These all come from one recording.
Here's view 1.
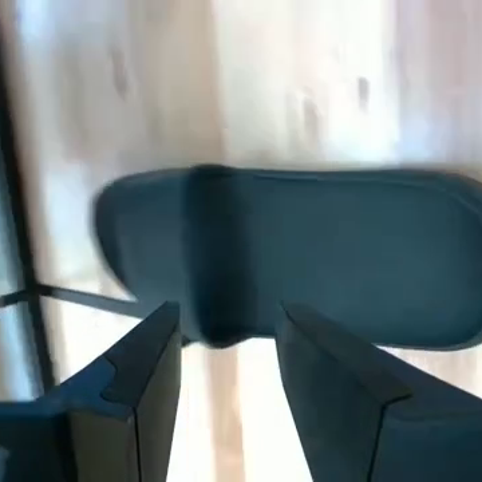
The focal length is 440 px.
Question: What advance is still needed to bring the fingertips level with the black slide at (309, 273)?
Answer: 9.8 cm

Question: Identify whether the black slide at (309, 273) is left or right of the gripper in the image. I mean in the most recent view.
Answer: right

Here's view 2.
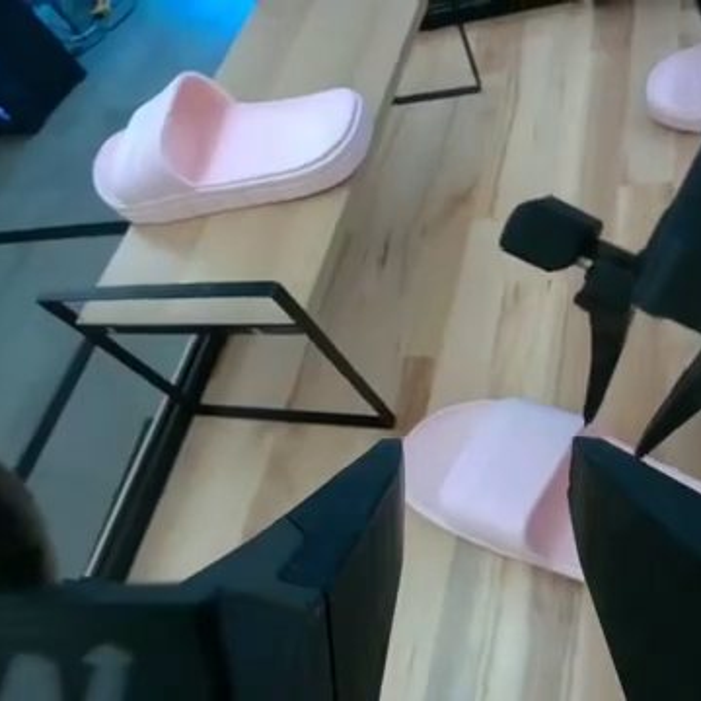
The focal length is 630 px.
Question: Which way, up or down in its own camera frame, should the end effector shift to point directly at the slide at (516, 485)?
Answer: down

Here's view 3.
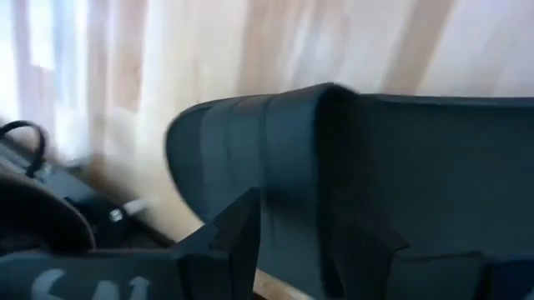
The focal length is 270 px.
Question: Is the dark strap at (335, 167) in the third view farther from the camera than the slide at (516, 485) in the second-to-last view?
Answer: nope

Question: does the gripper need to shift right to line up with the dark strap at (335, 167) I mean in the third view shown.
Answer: yep

